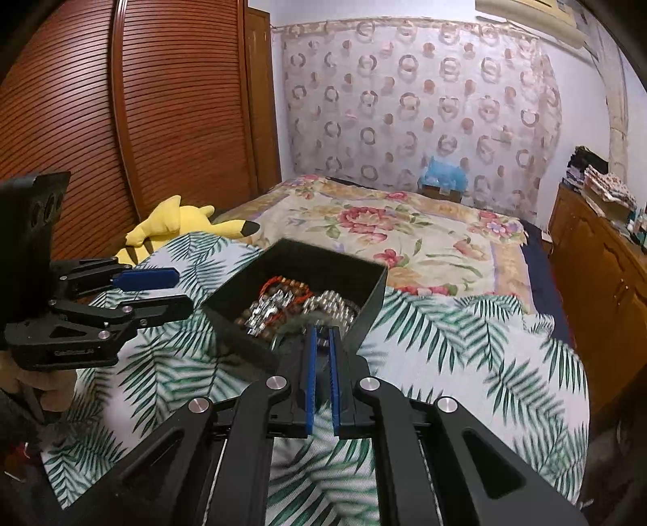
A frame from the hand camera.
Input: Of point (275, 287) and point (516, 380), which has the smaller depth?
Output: Point (516, 380).
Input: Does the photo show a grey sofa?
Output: No.
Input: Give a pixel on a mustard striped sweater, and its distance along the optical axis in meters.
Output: There isn't a mustard striped sweater in this view.
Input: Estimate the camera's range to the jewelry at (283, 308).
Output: Approx. 0.255 m.
